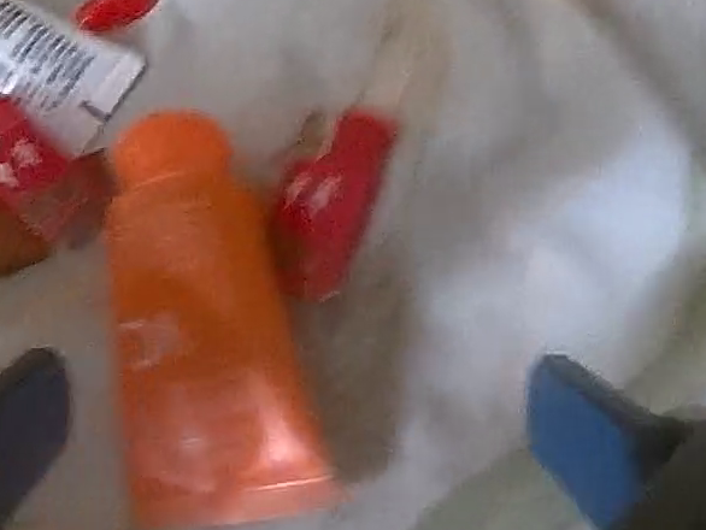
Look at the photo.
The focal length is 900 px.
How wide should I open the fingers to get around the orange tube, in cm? Looks like 3.8 cm.
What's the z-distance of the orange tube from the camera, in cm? Estimated at 18.0 cm.
